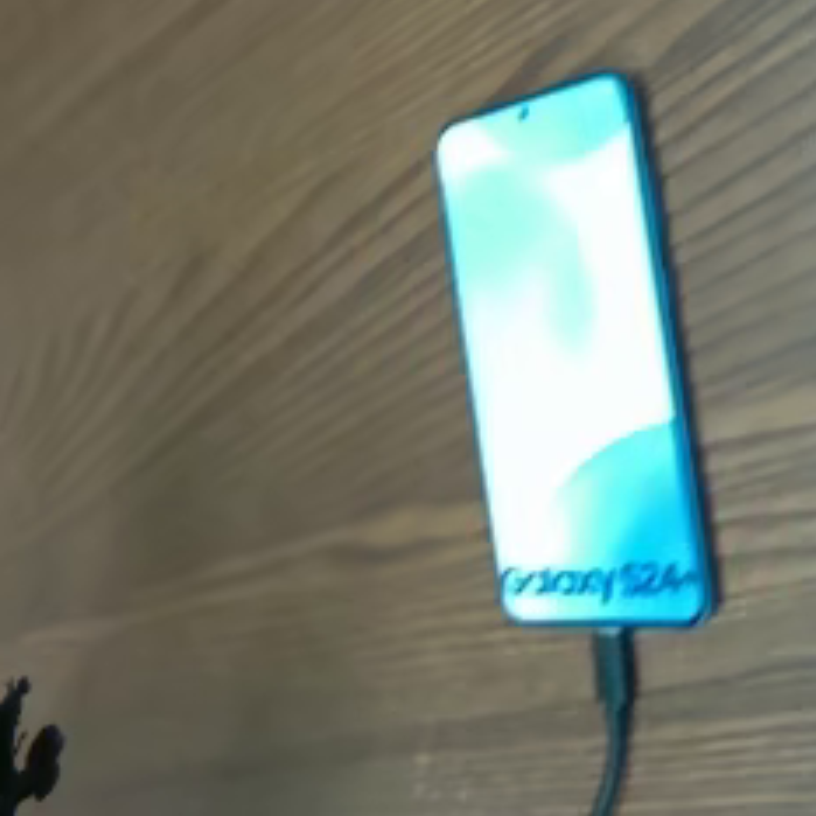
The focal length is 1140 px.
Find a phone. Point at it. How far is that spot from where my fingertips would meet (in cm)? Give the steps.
Where the fingertips would meet: at (564, 745), depth ≈ 9.5 cm
Phone: at (597, 513), depth ≈ 33.3 cm
Ahead = object depth - fingertip depth = 33.3 - 9.5 = 23.8 cm
Right of the fingertips ≈ 0.9 cm
Down from the fingertips ≈ 1.9 cm
Straight-line distance = √(ahead² + right² + down²) = √(23.8² + 0.9² + 1.9²) = 23.9 cm
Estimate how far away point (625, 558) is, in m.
0.33
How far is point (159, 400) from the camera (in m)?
0.47
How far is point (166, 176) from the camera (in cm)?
45.6
